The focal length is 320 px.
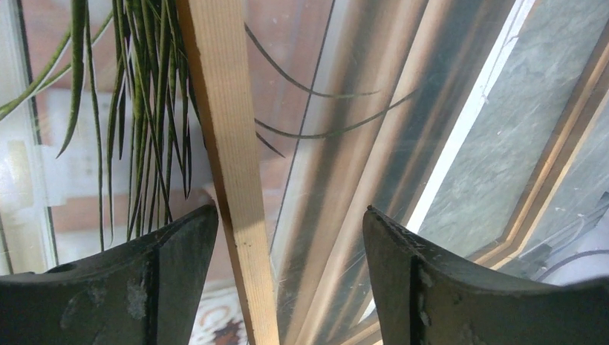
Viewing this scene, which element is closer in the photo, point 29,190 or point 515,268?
point 29,190

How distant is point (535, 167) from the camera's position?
0.33m

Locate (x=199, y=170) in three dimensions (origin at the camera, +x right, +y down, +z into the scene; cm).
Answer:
(-4.5, -0.1, 13.6)

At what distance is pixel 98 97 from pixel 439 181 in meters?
0.21

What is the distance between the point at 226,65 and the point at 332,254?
0.15 m

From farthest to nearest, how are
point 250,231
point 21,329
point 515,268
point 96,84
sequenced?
point 515,268 > point 250,231 > point 96,84 > point 21,329

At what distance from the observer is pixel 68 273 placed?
2.74 inches

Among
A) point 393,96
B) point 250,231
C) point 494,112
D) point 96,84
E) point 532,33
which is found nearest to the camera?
point 96,84

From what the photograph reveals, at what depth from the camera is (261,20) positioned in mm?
117

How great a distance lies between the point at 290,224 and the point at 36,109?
123 millimetres

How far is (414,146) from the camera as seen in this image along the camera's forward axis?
7.88 inches

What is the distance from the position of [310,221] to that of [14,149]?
0.446ft

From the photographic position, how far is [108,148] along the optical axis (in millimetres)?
113

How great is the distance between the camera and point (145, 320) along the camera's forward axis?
0.273ft

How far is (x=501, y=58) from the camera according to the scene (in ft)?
0.64

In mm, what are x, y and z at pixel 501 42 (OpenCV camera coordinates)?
(116, -76, 188)

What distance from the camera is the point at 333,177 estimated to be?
0.587ft

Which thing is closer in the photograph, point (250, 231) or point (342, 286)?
point (250, 231)

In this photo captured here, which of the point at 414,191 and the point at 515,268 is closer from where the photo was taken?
the point at 414,191

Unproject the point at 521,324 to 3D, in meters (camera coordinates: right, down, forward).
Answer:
(0.032, 0.023, 0.048)

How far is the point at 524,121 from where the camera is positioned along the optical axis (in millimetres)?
266

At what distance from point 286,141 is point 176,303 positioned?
8.1 cm

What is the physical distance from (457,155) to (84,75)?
0.23 m
